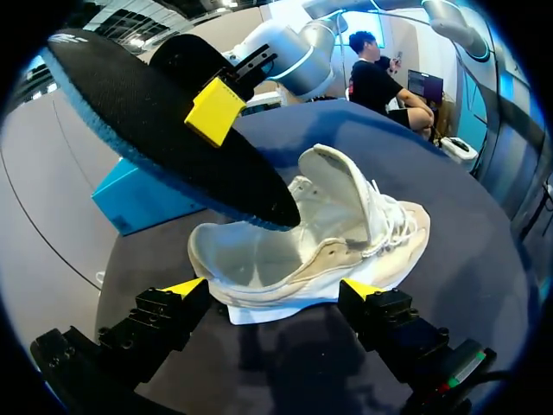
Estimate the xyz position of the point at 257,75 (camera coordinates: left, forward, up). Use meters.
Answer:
(0.016, 0.129, 0.121)

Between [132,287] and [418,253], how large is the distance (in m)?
0.447

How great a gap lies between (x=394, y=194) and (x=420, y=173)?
0.410 ft

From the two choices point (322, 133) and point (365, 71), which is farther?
point (365, 71)

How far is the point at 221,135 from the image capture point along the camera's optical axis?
0.078 metres

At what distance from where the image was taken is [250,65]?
0.122 m

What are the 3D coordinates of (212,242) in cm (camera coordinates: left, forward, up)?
(5.3, 15.1, -2.6)

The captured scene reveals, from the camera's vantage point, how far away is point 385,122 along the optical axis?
534 millimetres

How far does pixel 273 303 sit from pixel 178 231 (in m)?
0.263

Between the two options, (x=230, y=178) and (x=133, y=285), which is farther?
(x=133, y=285)

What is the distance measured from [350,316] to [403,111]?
1.306 meters

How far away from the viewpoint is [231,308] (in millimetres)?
172

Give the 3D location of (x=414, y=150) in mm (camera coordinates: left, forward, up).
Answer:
(-392, 381, 174)

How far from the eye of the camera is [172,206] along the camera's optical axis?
329 mm

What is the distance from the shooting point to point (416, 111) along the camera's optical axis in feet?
2.480

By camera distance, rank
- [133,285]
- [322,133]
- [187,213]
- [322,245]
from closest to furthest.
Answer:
[322,245], [133,285], [187,213], [322,133]

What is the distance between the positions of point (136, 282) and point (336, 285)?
0.334 meters

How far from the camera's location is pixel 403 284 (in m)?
0.177

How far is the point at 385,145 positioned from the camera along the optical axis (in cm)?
41.0

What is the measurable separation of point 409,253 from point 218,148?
20.1 centimetres

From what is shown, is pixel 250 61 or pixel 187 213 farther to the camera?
pixel 187 213

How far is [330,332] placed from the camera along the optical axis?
0.538ft

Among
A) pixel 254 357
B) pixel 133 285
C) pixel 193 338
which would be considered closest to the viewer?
pixel 254 357
